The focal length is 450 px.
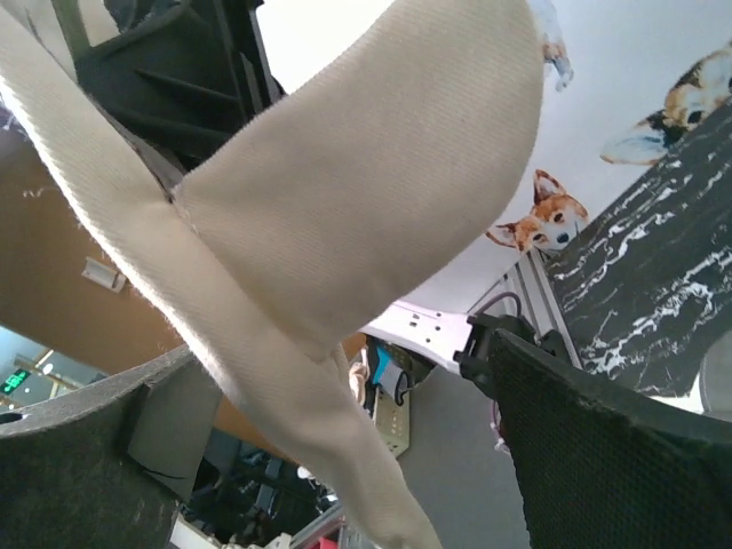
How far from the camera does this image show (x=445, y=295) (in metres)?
0.881

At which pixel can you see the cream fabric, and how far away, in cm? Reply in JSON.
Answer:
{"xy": [343, 195], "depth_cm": 9.1}

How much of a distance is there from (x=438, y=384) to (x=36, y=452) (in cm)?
81.6

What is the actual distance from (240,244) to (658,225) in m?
0.623

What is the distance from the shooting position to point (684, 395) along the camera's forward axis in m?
0.423

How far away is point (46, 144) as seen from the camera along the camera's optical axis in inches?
3.05

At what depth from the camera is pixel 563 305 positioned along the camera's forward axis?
64.9 cm

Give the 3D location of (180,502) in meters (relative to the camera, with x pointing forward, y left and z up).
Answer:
(0.107, 0.045, -0.054)

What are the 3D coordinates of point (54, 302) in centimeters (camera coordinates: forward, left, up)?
(114.6, 80.7, -6.0)

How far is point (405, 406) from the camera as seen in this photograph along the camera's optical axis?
862 millimetres

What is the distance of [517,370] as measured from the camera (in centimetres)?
12.0

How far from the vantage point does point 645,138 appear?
0.681m

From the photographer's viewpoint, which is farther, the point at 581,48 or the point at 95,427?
the point at 581,48

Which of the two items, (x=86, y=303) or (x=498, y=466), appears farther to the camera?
(x=86, y=303)

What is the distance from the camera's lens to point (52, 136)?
0.254ft

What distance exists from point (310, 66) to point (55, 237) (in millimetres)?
765

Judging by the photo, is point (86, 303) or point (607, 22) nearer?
point (607, 22)

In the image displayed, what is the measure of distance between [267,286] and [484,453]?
61.2 cm
